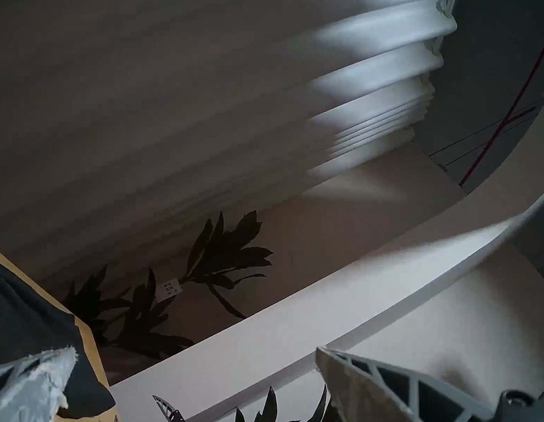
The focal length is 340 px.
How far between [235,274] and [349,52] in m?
1.14

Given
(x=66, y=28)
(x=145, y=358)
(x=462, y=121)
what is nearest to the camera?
(x=66, y=28)

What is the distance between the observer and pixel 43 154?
0.97 metres

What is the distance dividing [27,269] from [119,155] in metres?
0.65

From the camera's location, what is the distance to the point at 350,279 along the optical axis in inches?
49.90

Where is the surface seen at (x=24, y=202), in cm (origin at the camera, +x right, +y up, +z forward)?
(-83.5, 4.9, 102.2)

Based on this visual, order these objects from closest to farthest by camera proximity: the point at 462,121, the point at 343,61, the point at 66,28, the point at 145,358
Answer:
the point at 66,28 → the point at 145,358 → the point at 343,61 → the point at 462,121

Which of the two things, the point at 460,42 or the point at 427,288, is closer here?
the point at 427,288

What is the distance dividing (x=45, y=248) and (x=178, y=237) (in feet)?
2.16

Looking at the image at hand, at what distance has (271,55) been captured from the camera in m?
1.29

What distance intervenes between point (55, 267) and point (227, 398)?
0.94 metres

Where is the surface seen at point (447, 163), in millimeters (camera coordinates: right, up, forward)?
(1711, 469, 3506)

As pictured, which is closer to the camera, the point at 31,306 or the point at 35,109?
the point at 31,306

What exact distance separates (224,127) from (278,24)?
41.1 centimetres

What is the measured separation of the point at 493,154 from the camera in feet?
13.59

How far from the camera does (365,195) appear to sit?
222.2 centimetres

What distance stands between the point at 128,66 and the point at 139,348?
1.11 m

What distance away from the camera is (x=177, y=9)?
95.5 centimetres

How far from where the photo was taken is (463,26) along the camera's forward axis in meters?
2.51

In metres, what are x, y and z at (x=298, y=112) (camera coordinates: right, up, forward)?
(0.124, 0.436, 1.586)

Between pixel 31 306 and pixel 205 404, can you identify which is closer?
pixel 31 306

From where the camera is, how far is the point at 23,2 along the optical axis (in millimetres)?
684

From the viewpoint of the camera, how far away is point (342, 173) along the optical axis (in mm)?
2288
